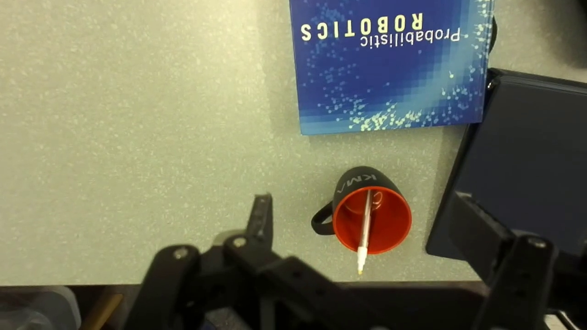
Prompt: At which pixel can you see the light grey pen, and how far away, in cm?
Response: [366, 219], 41.3 centimetres

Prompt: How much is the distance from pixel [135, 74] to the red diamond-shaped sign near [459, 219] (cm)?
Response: no red diamond-shaped sign visible

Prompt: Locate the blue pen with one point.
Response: not visible

